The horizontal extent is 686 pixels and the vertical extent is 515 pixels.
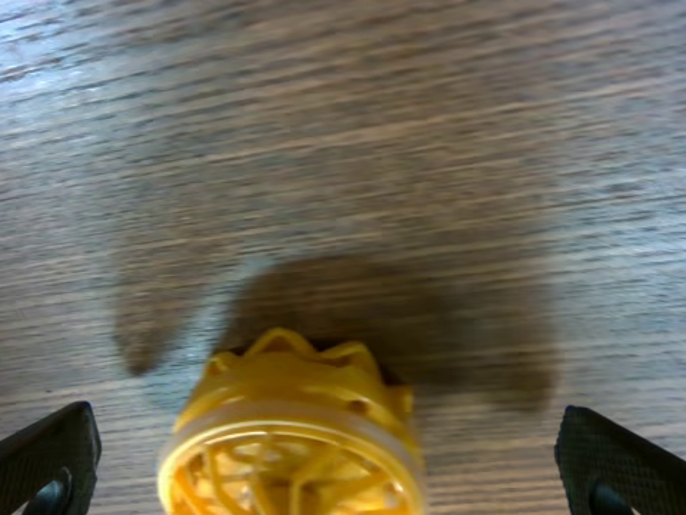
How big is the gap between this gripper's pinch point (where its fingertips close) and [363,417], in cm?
1.7

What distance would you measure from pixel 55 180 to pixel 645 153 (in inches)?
3.92

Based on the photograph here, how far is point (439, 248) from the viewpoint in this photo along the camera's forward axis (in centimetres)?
8.5

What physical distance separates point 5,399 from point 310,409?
85mm

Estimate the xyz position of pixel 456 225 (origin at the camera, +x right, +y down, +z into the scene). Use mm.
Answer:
(20, -6, 82)

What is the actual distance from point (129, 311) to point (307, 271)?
0.039m

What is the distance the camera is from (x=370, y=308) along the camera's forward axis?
3.63 inches

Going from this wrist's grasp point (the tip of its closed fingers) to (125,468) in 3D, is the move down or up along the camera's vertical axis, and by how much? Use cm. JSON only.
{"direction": "down", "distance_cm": 2.2}

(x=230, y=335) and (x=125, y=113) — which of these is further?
(x=230, y=335)

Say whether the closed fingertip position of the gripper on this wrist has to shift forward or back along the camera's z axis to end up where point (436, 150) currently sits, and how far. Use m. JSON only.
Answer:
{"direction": "back", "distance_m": 0.019}

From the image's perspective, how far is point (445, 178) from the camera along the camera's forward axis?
0.256 ft

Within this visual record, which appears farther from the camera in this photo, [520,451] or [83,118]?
[520,451]

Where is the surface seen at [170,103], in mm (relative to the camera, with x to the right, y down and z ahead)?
(-28, -25, 73)

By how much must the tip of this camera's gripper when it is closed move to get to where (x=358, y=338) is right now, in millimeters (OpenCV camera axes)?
(6, -18, 1)

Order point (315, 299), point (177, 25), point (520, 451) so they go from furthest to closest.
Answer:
point (520, 451) → point (315, 299) → point (177, 25)

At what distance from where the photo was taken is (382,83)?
71mm

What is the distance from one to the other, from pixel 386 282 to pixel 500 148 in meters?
0.031

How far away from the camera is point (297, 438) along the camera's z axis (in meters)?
0.078

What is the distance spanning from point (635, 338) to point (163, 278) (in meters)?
0.095

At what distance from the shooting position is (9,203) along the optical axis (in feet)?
0.273

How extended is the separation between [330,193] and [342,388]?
0.035 meters

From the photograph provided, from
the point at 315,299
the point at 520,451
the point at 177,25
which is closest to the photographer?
the point at 177,25

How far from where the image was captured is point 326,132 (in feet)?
0.245

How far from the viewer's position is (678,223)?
0.080 m

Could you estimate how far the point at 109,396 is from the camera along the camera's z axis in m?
0.108

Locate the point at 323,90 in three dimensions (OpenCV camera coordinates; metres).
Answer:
(-0.003, -0.026, 0.071)
